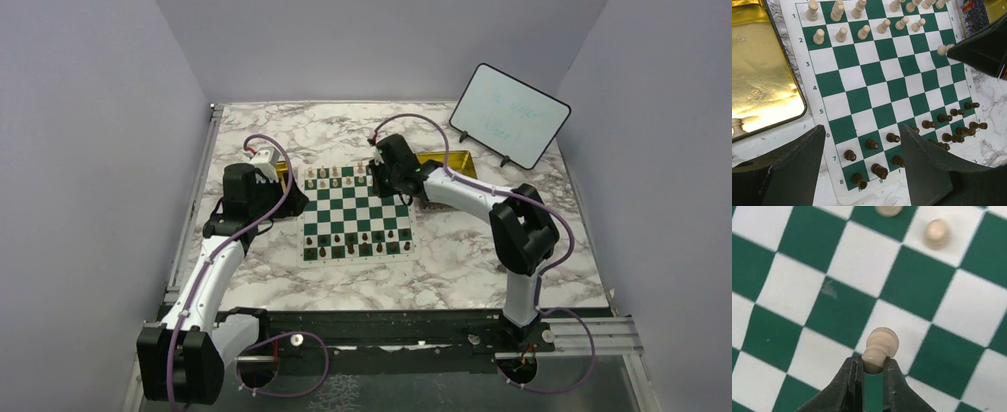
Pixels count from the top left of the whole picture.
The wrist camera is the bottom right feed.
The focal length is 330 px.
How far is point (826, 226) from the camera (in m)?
0.208
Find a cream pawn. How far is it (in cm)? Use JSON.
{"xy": [880, 345], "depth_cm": 15.1}
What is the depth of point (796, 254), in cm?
21.3
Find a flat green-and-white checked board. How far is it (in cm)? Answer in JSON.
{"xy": [867, 256], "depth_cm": 20.6}
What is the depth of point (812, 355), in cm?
22.1
